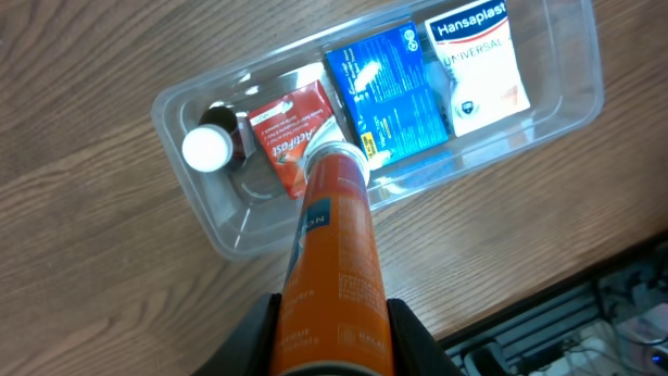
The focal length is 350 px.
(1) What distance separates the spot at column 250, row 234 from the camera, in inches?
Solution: 11.1 in
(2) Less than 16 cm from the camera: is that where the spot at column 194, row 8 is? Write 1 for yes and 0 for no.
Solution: 0
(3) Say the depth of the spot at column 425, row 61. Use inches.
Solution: 12.5 in
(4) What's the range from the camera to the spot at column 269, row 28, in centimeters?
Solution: 32.1 cm
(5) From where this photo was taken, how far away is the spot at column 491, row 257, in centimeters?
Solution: 40.9 cm
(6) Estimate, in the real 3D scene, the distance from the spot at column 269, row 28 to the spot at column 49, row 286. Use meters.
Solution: 0.336 m
